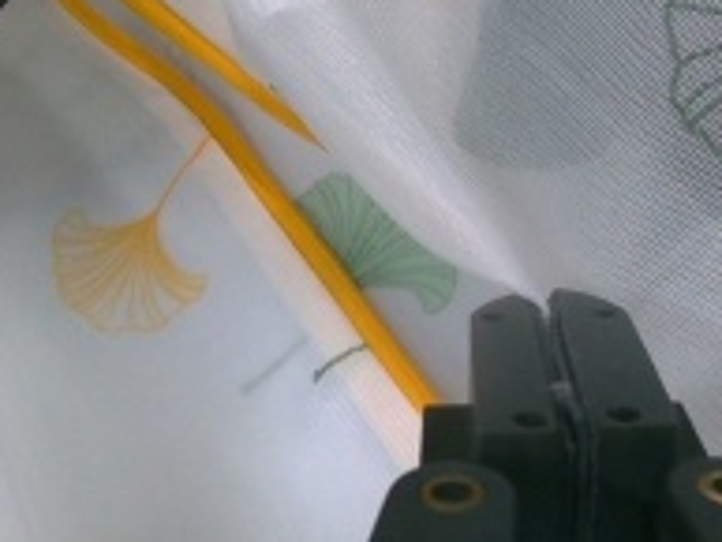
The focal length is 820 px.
Can you tell how far the point at <121, 128> is from the camera? Answer: The point at <121, 128> sits about 24.6 cm away.
How far away does the point at <656, 540> sit from the point where this was shot? Answer: Looks like 7.4 cm.
the camera and the point at <413, 495> more than 4 cm apart? Answer yes or no. Answer: yes
Quick one: how much further out is the point at <600, 162> than the point at <577, 383>? Answer: 9.0 cm, approximately.
What is the direct line distance between the point at <652, 114> and the point at <121, 128>? Answer: Close to 15.0 cm.
Depth reading at the point at <245, 364>? Answer: The camera is 18.9 cm from the point at <245, 364>.
Report the point-to-point distance between the point at <413, 495> and the point at <245, 364>. Answer: It comes to 12.3 cm.
